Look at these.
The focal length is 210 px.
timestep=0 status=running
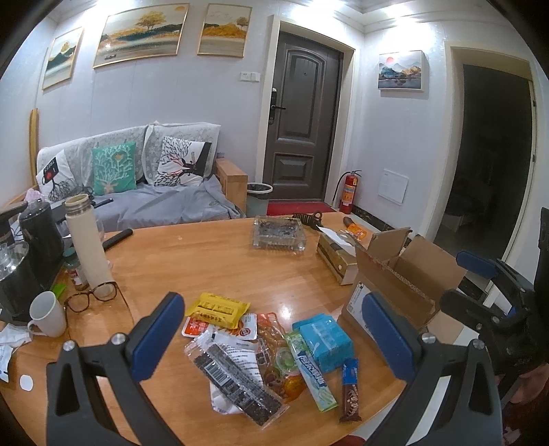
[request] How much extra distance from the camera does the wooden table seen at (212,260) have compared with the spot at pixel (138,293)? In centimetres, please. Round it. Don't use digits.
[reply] fifteen centimetres
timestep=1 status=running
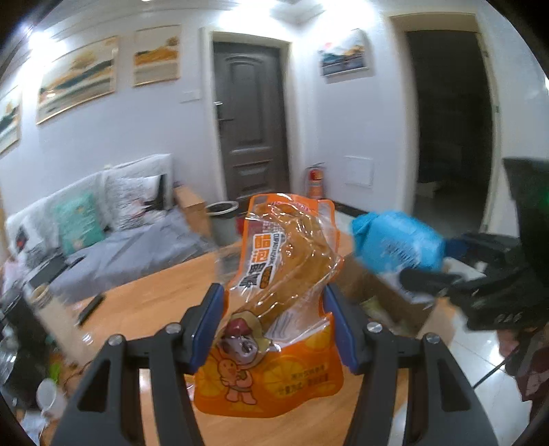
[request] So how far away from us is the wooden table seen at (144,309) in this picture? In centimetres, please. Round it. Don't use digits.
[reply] forty-six centimetres
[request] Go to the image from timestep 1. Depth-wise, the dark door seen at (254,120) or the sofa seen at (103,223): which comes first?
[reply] the sofa
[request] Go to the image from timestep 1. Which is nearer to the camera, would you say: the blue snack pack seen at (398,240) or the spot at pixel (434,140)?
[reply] the blue snack pack seen at (398,240)
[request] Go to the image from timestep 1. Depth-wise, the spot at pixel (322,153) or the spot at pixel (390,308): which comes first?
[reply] the spot at pixel (390,308)
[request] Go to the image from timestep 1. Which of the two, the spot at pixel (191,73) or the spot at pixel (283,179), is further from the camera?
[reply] the spot at pixel (283,179)
